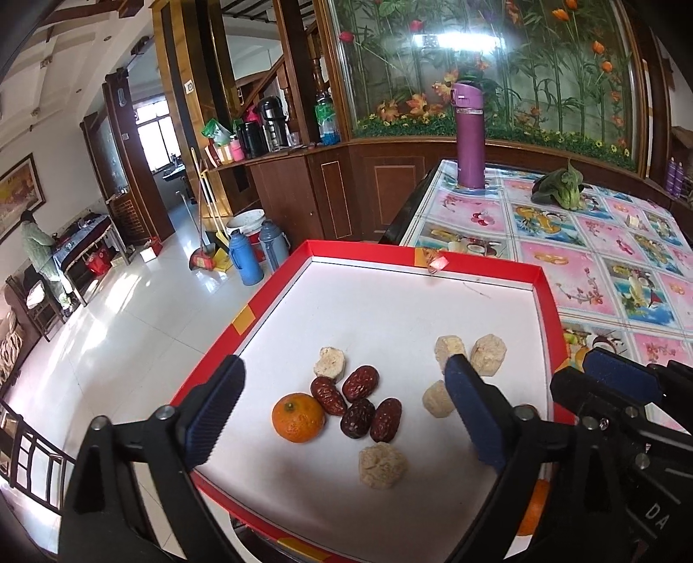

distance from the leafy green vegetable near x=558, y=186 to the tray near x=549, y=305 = 0.35 m
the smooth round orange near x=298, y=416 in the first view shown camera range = 0.14 m
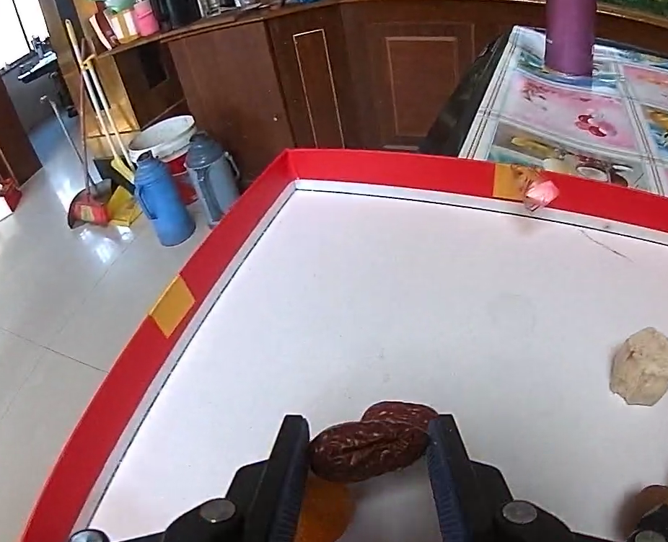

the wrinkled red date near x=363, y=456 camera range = 0.11 m
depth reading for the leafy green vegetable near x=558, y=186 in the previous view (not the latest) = 0.35 m
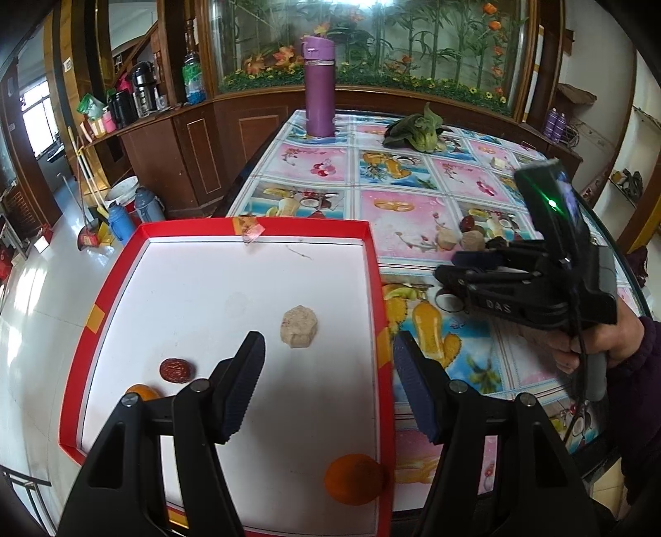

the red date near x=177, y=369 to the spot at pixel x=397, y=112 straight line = 1.38 m
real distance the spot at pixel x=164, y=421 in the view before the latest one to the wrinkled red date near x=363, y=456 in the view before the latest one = 0.10 m
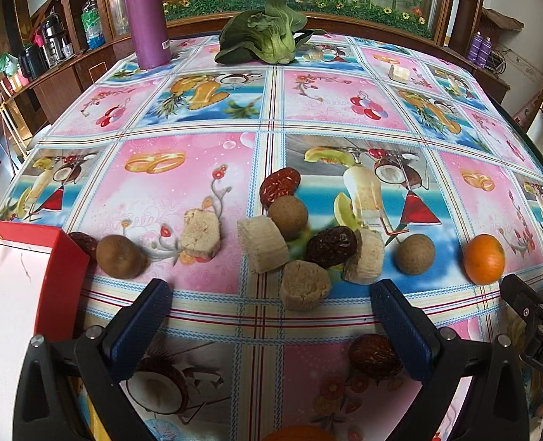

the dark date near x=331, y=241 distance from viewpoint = 0.11 m
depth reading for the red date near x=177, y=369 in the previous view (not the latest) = 0.15 m
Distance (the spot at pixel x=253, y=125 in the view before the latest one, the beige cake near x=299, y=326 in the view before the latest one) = 1.35 m
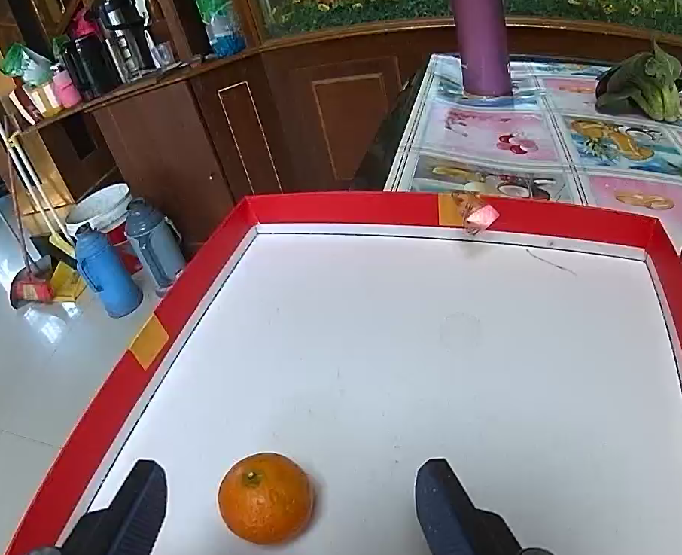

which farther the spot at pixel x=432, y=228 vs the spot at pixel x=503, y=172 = the spot at pixel x=503, y=172
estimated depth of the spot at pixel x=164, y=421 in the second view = 0.17 m
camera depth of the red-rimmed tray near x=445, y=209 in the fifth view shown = 0.26 m
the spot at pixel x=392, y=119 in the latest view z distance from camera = 0.50 m
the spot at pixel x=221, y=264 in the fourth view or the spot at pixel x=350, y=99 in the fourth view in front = the spot at pixel x=221, y=264 in the fourth view
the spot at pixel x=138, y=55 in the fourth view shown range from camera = 0.28 m
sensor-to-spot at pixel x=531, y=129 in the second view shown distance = 0.32 m
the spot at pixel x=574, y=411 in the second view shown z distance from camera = 0.14 m
